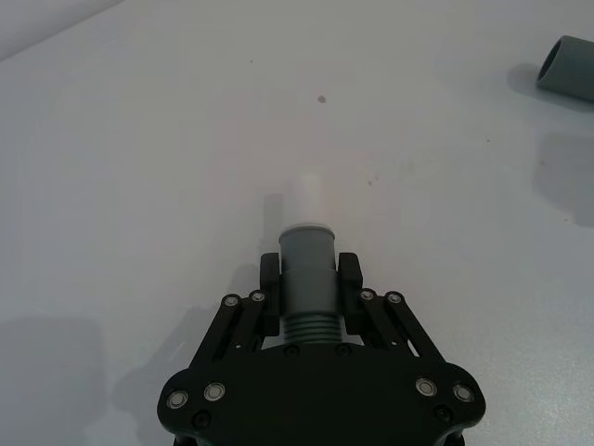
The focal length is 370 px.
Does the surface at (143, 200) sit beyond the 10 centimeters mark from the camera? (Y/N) Y.
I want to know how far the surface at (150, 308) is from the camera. 17.1 centimeters.
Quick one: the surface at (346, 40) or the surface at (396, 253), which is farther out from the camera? The surface at (346, 40).
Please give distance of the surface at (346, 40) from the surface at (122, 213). 20.4 centimeters.
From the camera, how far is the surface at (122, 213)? 19.2 centimeters.
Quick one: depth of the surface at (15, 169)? 20.1 centimeters.
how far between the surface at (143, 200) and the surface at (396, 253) 13.9 centimeters.
